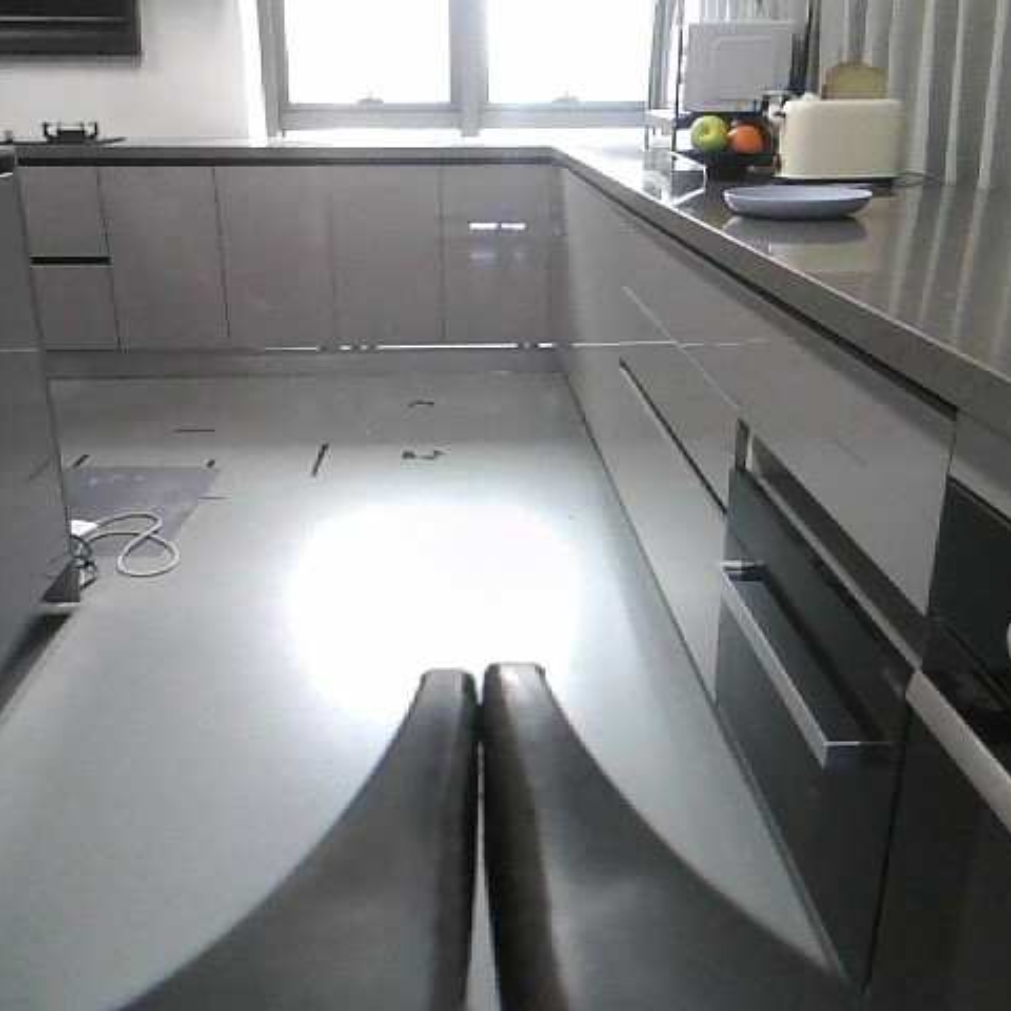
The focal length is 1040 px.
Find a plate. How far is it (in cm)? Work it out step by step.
Location: (797, 199)
Edge pixels: (725, 203), (866, 203)
Apparent size = 866 - 725 = 141 px
Physical size ≈ 21.1 cm
Distance = focal length · physical size / apparent size = 1040 · 21.1 / 141 = 155.6 cm
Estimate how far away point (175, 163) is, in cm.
368.4
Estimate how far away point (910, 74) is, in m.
2.244
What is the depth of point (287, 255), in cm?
381.4
